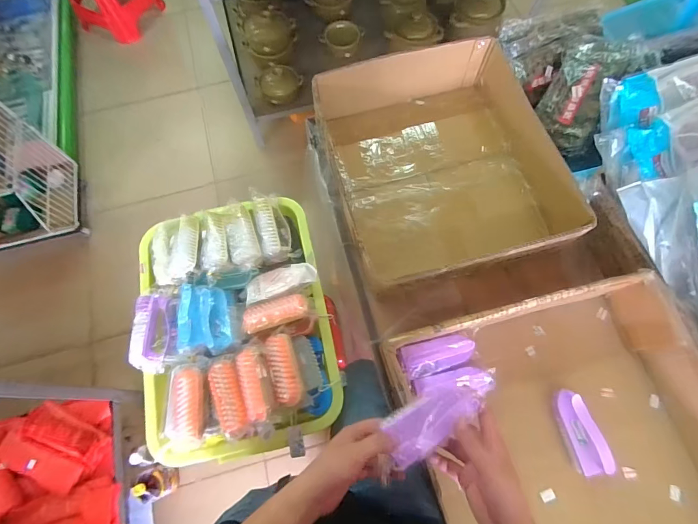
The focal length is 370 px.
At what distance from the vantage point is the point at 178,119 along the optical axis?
186.7cm

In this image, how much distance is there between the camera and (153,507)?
1.26 metres

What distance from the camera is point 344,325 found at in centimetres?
146.4

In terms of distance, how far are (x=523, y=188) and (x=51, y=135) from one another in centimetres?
201.4

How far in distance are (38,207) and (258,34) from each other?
3.715ft

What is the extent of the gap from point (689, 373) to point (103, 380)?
1765 millimetres

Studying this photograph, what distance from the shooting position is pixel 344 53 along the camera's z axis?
5.567 ft

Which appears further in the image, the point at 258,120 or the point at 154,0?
the point at 154,0

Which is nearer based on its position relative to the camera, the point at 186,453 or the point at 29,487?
the point at 186,453

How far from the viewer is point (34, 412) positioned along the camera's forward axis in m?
1.12

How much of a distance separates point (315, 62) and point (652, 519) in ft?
6.69

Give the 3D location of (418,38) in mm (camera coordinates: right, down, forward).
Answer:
(301, -967, 1600)

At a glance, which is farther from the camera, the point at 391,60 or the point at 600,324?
the point at 391,60

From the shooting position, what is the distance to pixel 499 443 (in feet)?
1.57

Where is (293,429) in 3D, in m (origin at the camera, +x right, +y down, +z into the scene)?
(-0.099, 0.301, 0.665)

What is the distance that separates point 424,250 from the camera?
2.634ft

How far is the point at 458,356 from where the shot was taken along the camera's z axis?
67.5cm

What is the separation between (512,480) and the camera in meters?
0.42

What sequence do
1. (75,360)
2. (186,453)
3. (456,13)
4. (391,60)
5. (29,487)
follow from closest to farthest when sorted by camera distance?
(186,453), (391,60), (29,487), (75,360), (456,13)

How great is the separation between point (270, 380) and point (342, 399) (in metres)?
0.14

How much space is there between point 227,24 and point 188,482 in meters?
2.00

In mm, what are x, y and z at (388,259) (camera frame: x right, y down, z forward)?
(88, -5, 826)

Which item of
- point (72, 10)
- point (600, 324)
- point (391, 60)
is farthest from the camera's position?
point (72, 10)
